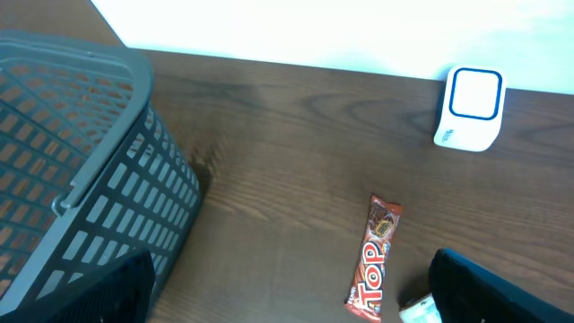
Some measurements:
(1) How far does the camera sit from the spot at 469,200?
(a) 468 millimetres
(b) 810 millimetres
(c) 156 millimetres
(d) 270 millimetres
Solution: (a) 468 millimetres
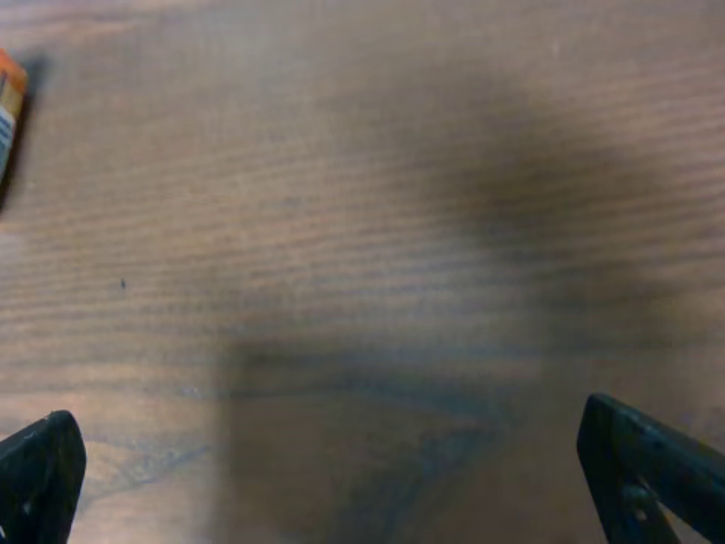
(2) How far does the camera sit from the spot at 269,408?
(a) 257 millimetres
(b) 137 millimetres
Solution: (b) 137 millimetres
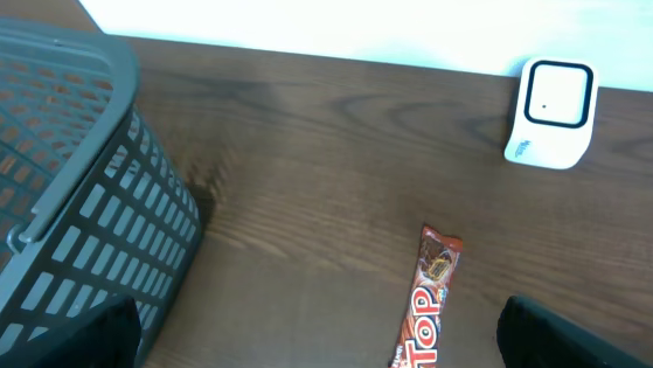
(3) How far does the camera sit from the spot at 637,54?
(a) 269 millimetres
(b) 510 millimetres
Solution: (b) 510 millimetres
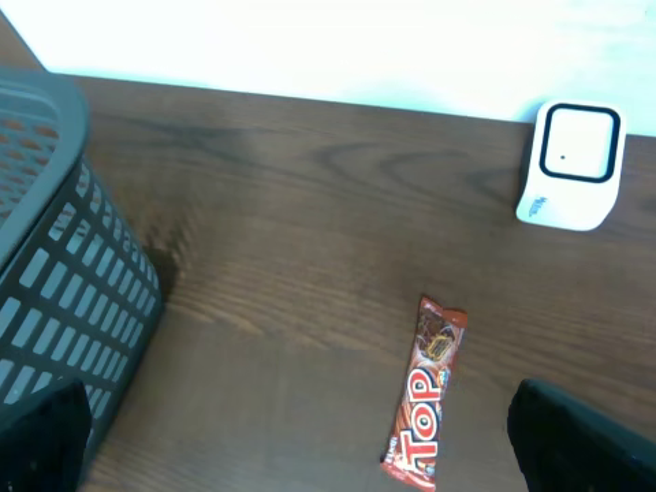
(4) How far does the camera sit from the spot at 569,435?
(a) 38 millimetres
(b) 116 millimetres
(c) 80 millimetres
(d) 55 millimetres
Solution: (c) 80 millimetres
